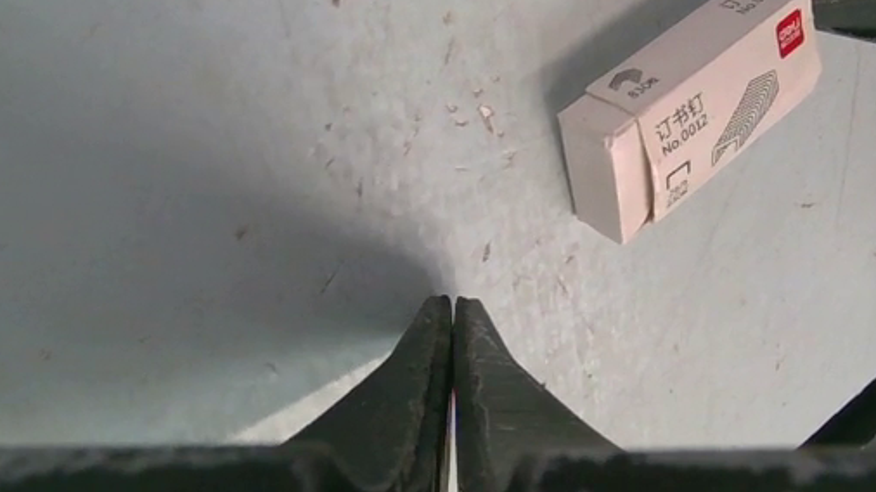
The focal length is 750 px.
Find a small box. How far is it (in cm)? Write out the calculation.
Position in the image: (672, 115)
Endpoints: (573, 195), (809, 2)
Apparent size = √((809 − 573)² + (195 − 2)²) = 305 px
Real size ≈ 6.5 cm
Depth = focal length × real size / apparent size = 750 × 6.5 / 305 = 16.0 cm
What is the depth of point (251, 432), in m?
0.14
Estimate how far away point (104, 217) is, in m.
0.11
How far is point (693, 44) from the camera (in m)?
0.15
